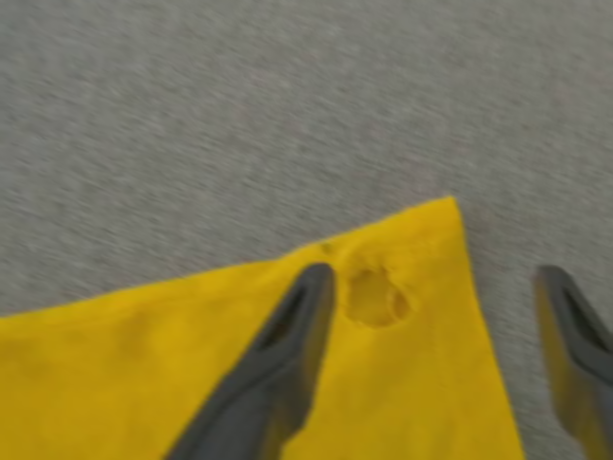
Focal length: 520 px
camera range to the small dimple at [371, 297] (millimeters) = 165
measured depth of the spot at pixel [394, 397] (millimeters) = 159
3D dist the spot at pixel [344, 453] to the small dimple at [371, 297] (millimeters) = 45
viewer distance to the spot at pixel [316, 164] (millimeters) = 181
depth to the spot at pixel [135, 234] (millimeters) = 178
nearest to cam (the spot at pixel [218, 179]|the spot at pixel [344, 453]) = spot at pixel [344, 453]
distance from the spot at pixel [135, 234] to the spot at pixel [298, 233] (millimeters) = 49
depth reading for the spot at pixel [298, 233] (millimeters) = 174
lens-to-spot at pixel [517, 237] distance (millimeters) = 170
